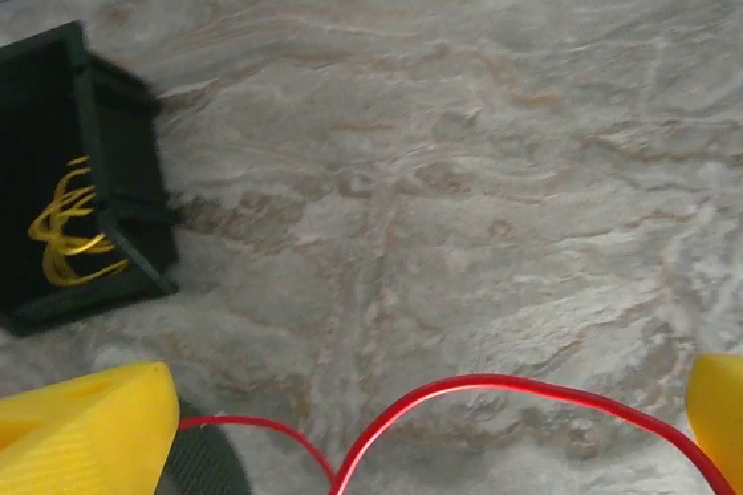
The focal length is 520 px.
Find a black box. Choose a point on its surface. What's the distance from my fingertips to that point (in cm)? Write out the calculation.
Where the fingertips would meet: pixel (432, 383), depth ≈ 9.3 cm
Black box: pixel (113, 167), depth ≈ 32.1 cm
Forward = object depth − fingertip depth = 32.1 − 9.3 = 22.8 cm
Right of the fingertips ≈ -19.6 cm
Down from the fingertips ≈ -4.8 cm
Total distance = √(forward² + right² + down²) = √(22.8² + (-19.6)² + (-4.8)²) = 30.4 cm
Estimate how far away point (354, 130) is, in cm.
37.3
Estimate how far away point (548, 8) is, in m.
0.367
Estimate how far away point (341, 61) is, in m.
0.383
